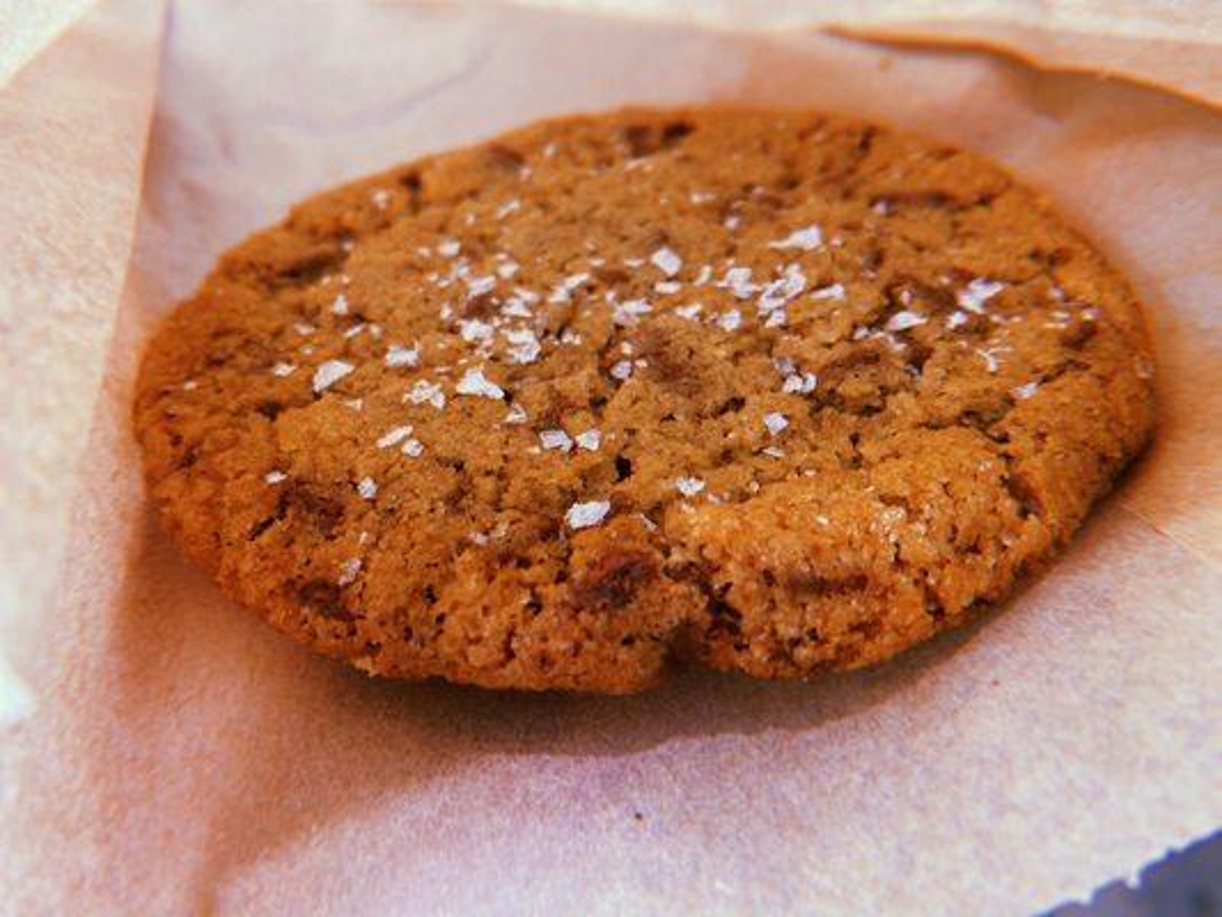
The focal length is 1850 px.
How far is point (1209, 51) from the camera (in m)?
0.184
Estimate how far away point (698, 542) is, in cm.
15.6
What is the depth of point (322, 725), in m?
0.168
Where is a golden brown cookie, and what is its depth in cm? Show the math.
Pixel: (645, 404)
Edge pixels: (143, 445), (1147, 356)
Span in pixels = sqrt((1147 - 143)^2 + (445 - 356)^2) = 1008 px
Real span: about 9.3 cm
Depth = focal length * real span / span in pixels = 1850 * 9.3 / 1008 = 17.1 cm
